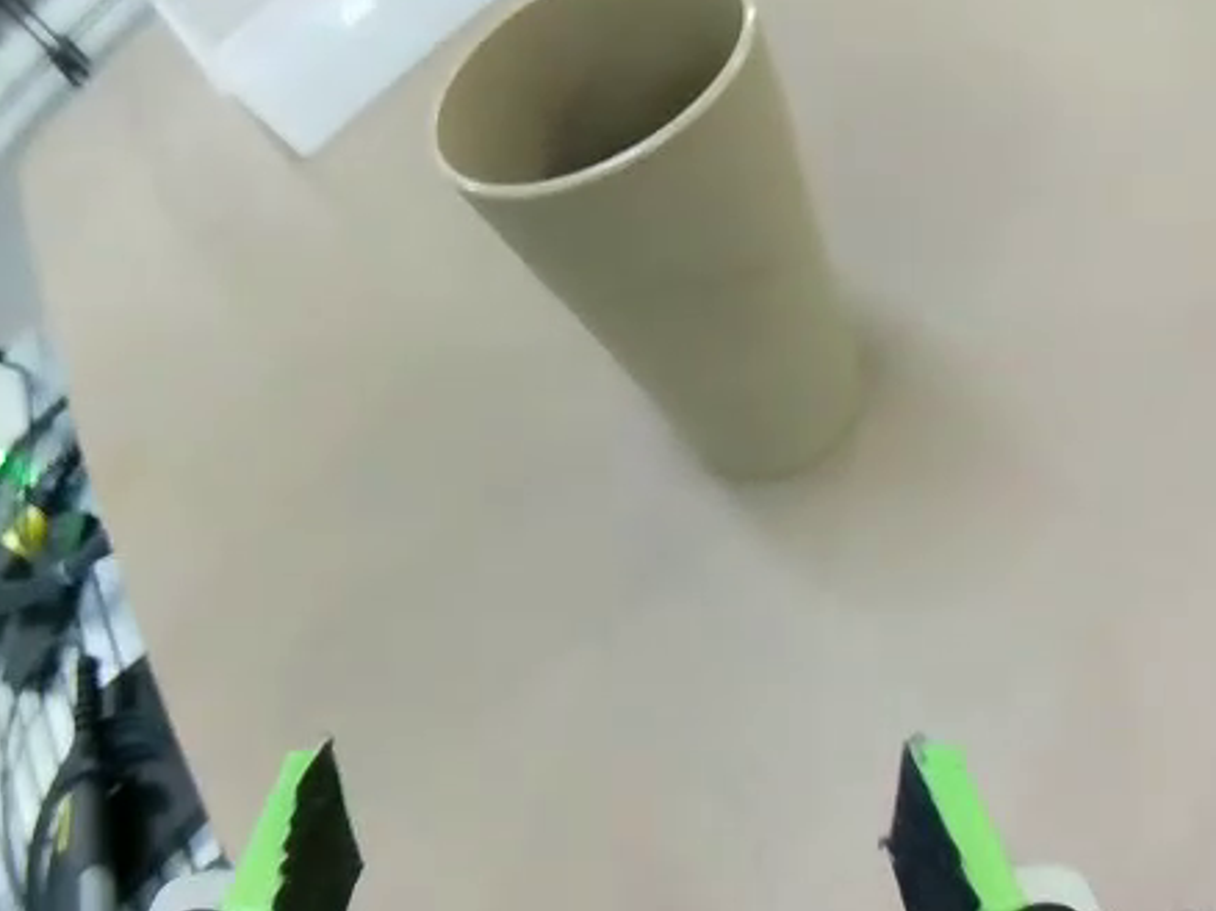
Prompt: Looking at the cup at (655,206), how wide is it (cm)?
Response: 7.5 centimeters

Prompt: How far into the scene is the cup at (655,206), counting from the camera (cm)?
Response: 21.9 centimeters

